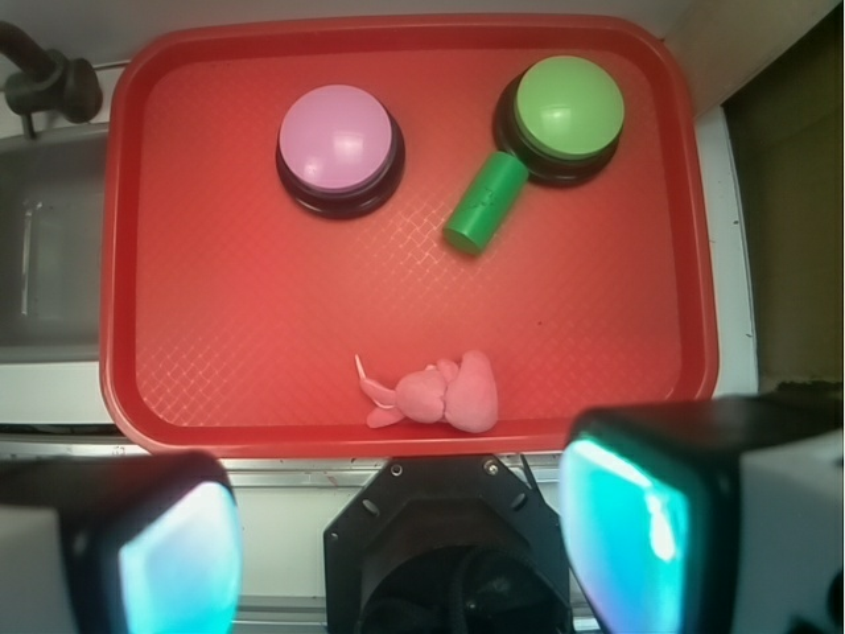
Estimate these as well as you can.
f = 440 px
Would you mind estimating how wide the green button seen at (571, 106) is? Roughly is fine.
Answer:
7cm
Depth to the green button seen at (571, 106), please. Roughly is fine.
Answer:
27cm
